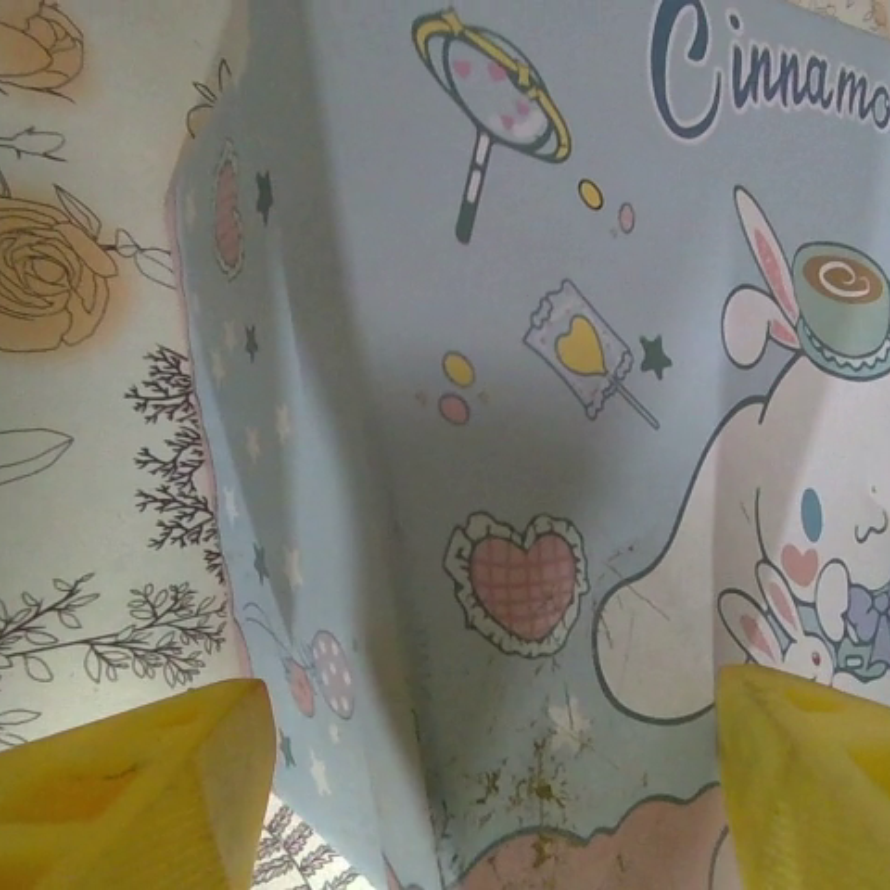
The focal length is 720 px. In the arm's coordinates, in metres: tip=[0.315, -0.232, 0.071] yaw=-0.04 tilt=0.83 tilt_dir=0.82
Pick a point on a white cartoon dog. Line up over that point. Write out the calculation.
White cartoon dog: at (837, 486)
Where the gripper would land: (489, 710)
Offset right in the image ≈ 0.053 m
Offset up in the image ≈ 0.029 m
Image right, in the arm's axes = (cos(yaw), sin(yaw)) = (cos(-0.04), sin(-0.04)) = (0.999, -0.040)
Image up, in the arm's axes = (-sin(yaw), cos(yaw)) = (0.040, 0.999)
Move = offset right × image right + offset up × image up = 0.053 × (0.999, -0.040) + 0.029 × (0.040, 0.999) = (0.054, 0.027) m
New position = tip + move = (0.315, -0.232) + (0.054, 0.027) = (0.369, -0.205) m
Distance to move = √(0.054² + 0.027²) = 0.060 m
Already lined up (within 0.02 m)? 0.060 ≥ 0.02, so no
